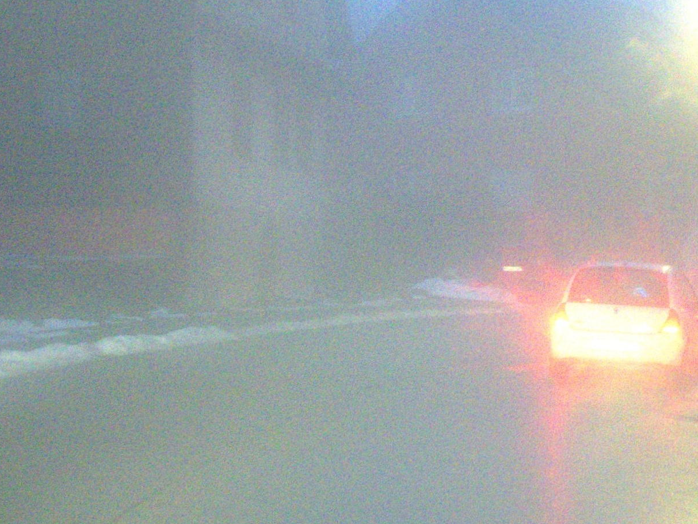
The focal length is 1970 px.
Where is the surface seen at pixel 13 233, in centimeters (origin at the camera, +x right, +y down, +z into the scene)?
(-560, -47, 3319)

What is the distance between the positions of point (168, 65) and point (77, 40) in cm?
169

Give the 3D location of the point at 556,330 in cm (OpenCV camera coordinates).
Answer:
(235, 77, 2228)

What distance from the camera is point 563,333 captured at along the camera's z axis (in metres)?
22.1

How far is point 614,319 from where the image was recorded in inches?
868

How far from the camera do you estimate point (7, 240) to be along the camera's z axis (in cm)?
3324

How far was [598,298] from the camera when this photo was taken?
22.1 meters

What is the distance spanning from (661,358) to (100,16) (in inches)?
563

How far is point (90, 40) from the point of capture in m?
33.1

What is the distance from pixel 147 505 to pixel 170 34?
22.1 metres

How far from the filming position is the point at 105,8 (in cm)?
3292

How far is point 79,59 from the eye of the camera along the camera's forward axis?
33062mm

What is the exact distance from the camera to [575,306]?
22.3 meters

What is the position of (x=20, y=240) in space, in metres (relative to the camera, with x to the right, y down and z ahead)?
(-5.48, -0.36, 33.11)

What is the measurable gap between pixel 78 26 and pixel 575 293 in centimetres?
1356

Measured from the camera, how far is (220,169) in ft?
108

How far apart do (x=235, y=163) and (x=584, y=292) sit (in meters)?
12.4

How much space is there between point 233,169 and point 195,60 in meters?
2.05
